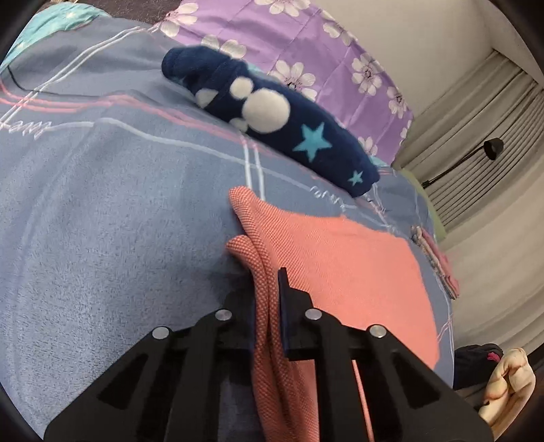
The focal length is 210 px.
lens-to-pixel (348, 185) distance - 31.5 cm
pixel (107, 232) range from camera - 8.8 cm
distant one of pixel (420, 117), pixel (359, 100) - pixel (420, 117)
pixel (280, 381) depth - 7.6 cm
